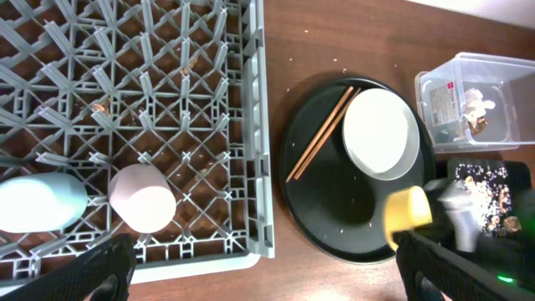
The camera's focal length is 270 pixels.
Question: Would a 80 cm advance of the TCP along its approach vector fall short of the round black tray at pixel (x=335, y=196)?
Answer: No

Question: From the wrist camera view, how far is the cup at pixel (x=142, y=197) from the fingertips, in cm?
Answer: 25.8 cm.

Question: Relative to where the hand is now, is the round black tray left or right?
Answer: Right.

